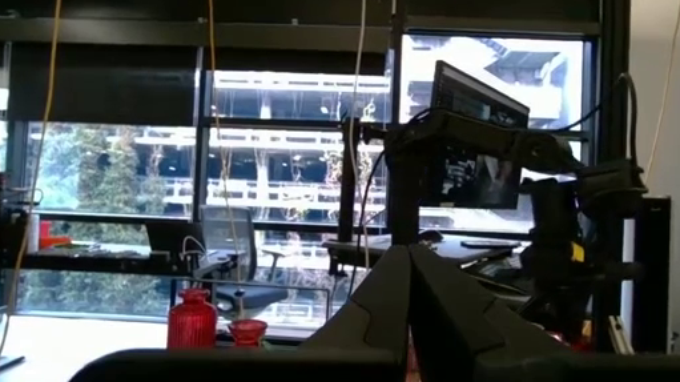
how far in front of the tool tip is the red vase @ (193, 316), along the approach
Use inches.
9.9 in
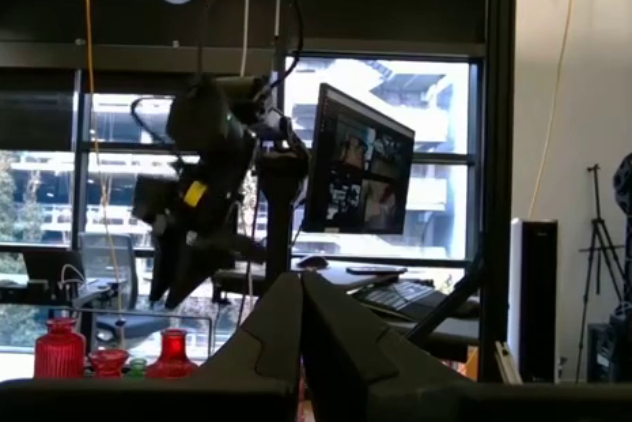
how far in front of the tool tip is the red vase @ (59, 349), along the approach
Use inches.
11.8 in
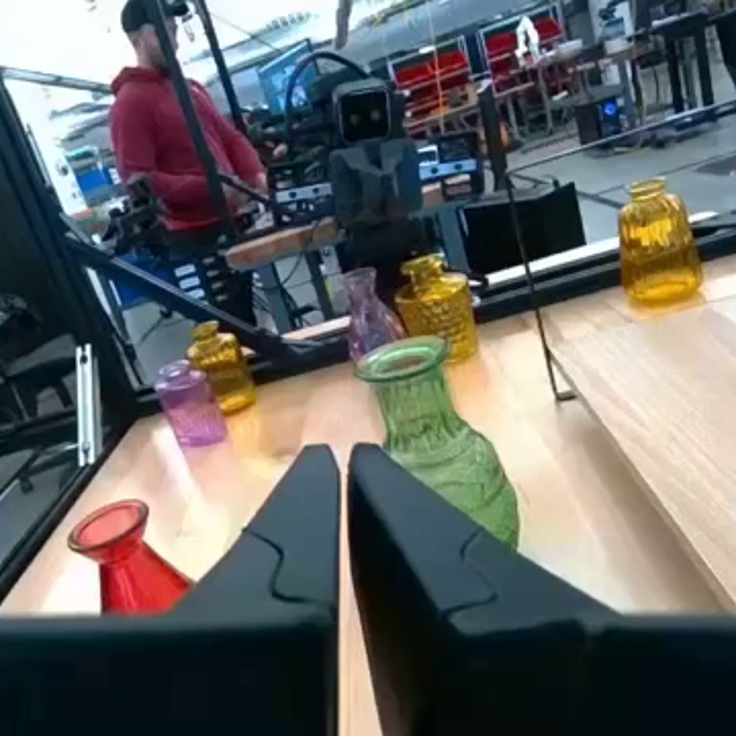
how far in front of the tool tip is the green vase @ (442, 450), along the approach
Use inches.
7.7 in
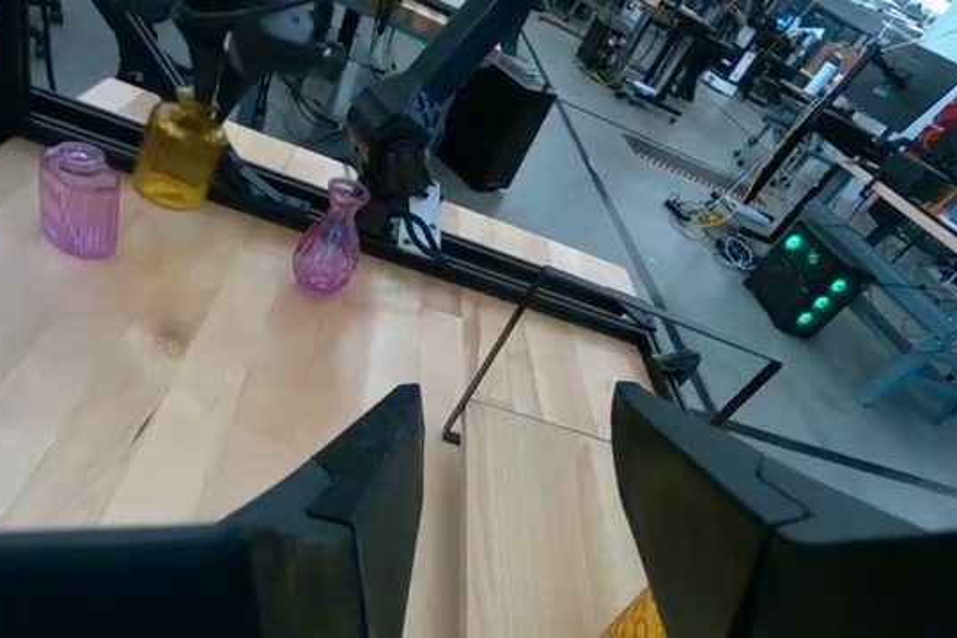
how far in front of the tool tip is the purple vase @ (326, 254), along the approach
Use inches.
16.6 in
